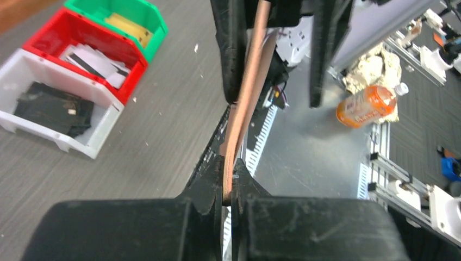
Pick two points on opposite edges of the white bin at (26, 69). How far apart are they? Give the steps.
Physical span ≈ 12.5 cm
Edge pixels: (40, 136), (69, 70)
Apparent span = √((69 - 40)² + (136 - 70)²) = 72 px
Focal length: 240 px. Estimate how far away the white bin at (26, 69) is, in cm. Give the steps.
Depth = focal length × physical span / apparent span = 240 × 12.5 / 72 = 41.7 cm
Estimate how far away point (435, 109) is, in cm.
299.0
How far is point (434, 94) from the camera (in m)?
3.138
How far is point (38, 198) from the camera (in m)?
0.391
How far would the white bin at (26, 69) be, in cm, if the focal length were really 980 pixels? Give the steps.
Depth = focal length × physical span / apparent span = 980 × 12.5 / 72 = 170.1 cm
